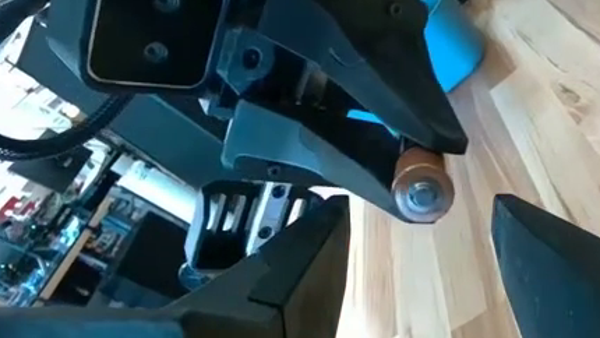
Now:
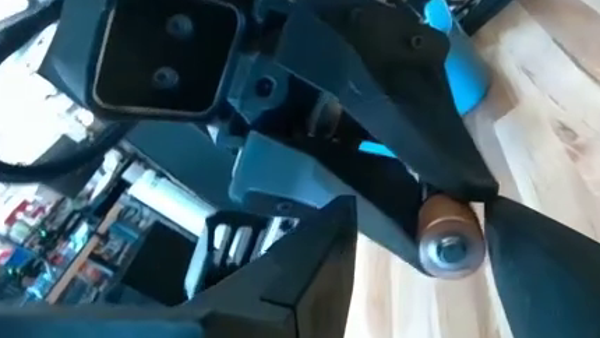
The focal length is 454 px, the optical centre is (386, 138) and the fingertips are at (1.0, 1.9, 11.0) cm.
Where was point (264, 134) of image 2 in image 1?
[253, 103]
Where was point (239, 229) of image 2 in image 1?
[233, 198]
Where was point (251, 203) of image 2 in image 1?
[242, 167]
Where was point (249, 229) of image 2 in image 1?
[242, 198]
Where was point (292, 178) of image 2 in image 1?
[280, 143]
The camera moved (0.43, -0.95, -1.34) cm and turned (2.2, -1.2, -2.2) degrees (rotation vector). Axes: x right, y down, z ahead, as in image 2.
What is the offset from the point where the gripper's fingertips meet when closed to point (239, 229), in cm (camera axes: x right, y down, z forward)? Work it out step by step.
In image 1: (233, 198)
Lens distortion: small
Corrected for the turn = (233, 198) rotated by (-2.2, 1.2, 2.2) degrees = (240, 210)
Disparity in y = 210 - 229 = -19 px
Pixels from centre = 210 - 138 = 72 px
Depth = (focal length * move down - pixels from centre * move ahead) / disparity = (454 * (-0.95) - 72 * (-1.34)) / (-19) = (-431.3 - (-96.48)) / (-19) = -334.82 / (-19) = 17.6 cm
Right of the camera = (x - centre x) * depth / focal length = (239 - 386) * 17.6 / 454 = -5.7 cm
Down from the camera = (y - centre y) * depth / focal length = (229 - 138) * 17.6 / 454 = 3.5 cm
From the fingertips = (right, down, depth) - fingertips = (-5.7, 3.5, 17.6) - (1.0, 1.9, 11.0) = (-6.7, 1.6, 6.6) cm
Between the fingers? no
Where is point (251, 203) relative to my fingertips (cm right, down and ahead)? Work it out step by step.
In image 1: (242, 167)
Lens distortion: small
Corrected for the turn = (242, 167) rotated by (-2.2, 1.2, 2.2) degrees = (251, 179)
Disparity in y = 179 - 203 = -24 px
Pixels from centre = 179 - 138 = 41 px
Depth = (focal length * move down - pixels from centre * move ahead) / disparity = (454 * (-0.95) - 41 * (-1.34)) / (-24) = (-431.3 - (-54.94)) / (-24) = -376.36 / (-24) = 15.7 cm
Right of the camera = (x - centre x) * depth / focal length = (251 - 386) * 15.7 / 454 = -4.7 cm
Down from the camera = (y - centre y) * depth / focal length = (203 - 138) * 15.7 / 454 = 2.2 cm
From the fingertips = (right, down, depth) - fingertips = (-4.7, 2.2, 15.7) - (1.0, 1.9, 11.0) = (-5.7, 0.3, 4.7) cm
Between the fingers? no
